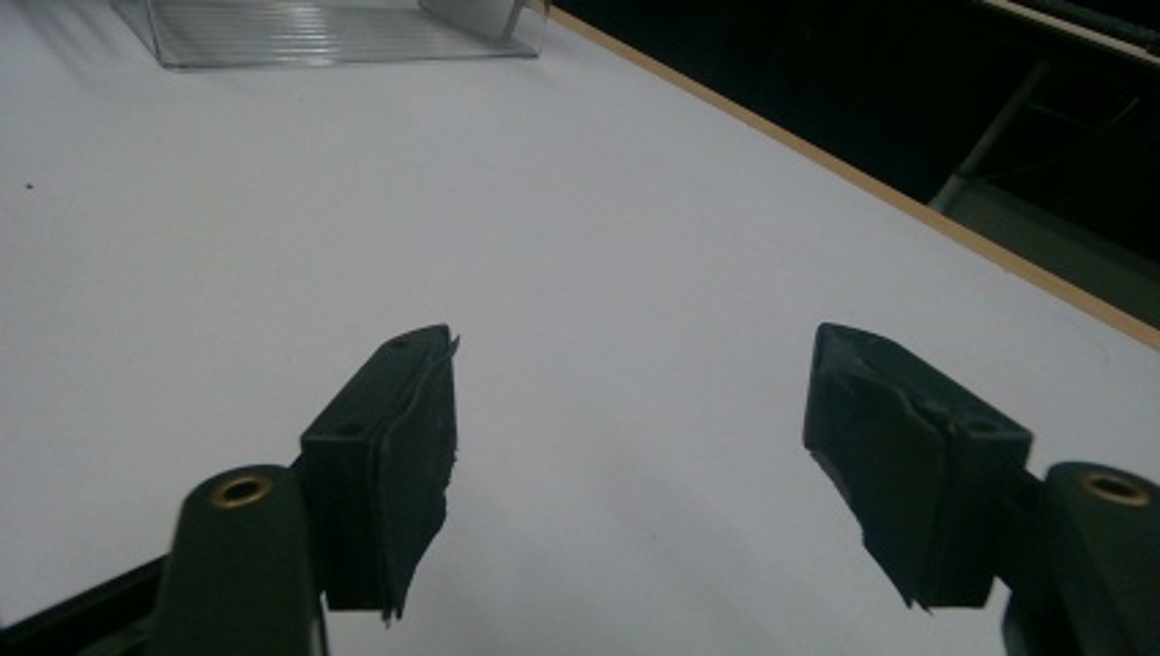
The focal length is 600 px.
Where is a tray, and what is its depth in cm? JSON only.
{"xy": [329, 34], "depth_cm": 36.9}
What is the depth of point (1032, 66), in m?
1.295
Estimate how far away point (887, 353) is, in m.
0.088
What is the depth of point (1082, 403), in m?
0.268
